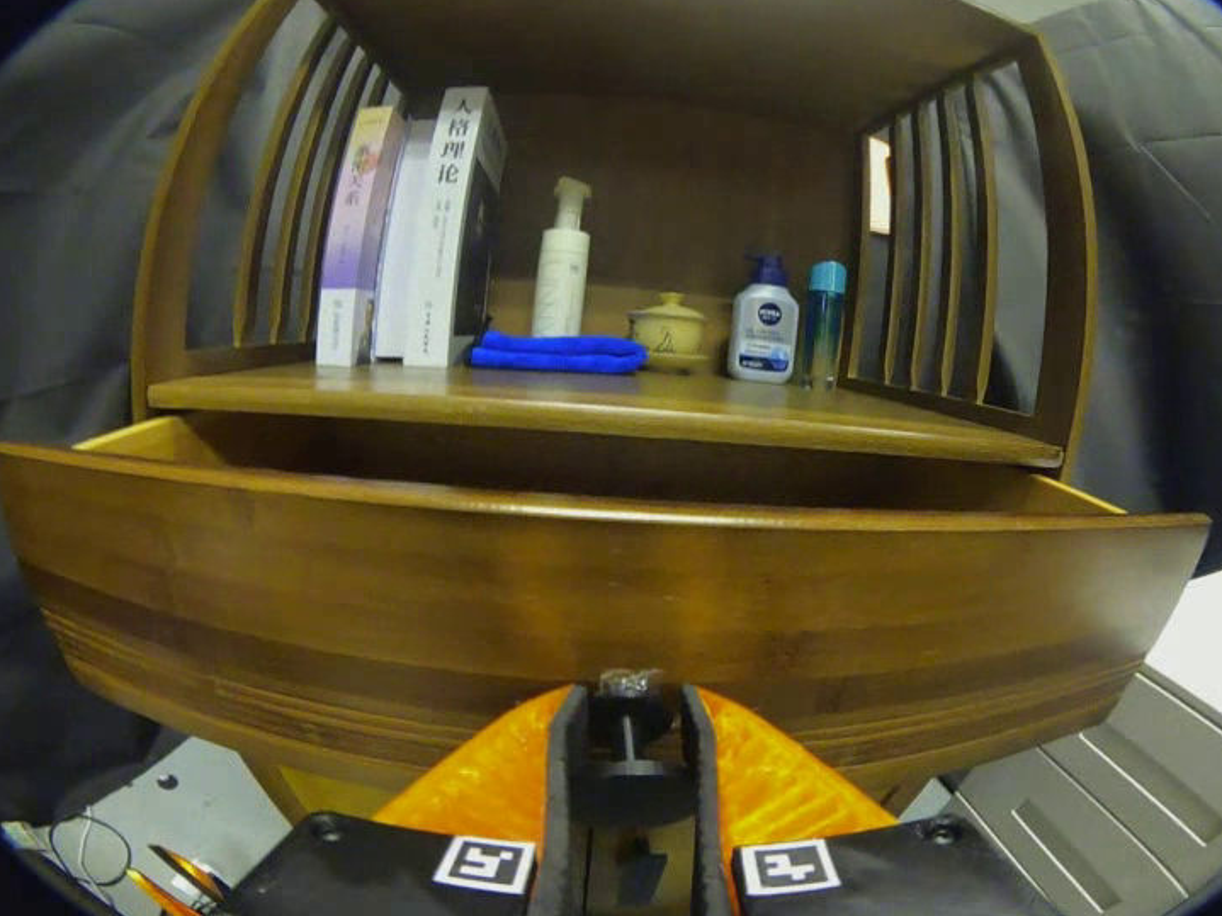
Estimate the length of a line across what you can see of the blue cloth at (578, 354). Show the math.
Actual size ≈ 13.2 cm
Edge pixels: (471, 348), (644, 358)
Apparent size = √((644 - 471)² + (358 - 348)²) = 173 px
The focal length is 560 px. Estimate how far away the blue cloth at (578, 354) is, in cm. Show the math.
Depth = focal length · actual size / apparent size = 560 · 13.2 / 173 = 42.7 cm
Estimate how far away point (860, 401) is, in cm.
42.6
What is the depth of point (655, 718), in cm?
13.6
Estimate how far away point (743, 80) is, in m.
0.42
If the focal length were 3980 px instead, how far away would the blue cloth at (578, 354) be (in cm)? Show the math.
Depth = focal length · actual size / apparent size = 3980 · 13.2 / 173 = 303.7 cm
